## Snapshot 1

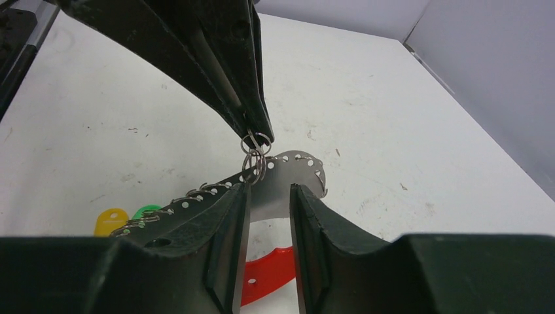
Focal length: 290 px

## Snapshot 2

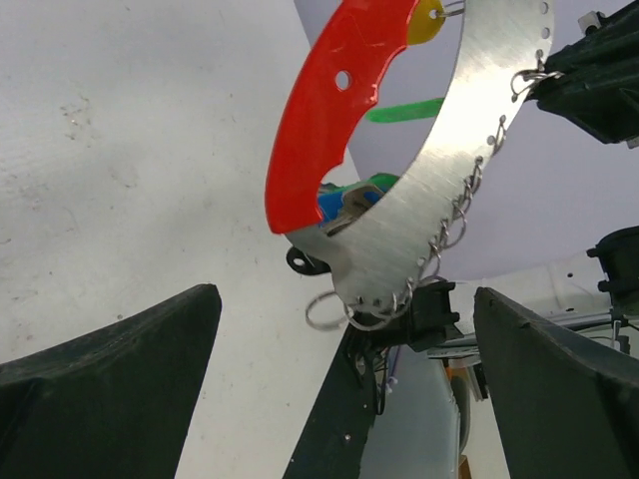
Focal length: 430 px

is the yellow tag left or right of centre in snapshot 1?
left

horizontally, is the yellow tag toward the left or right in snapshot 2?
right

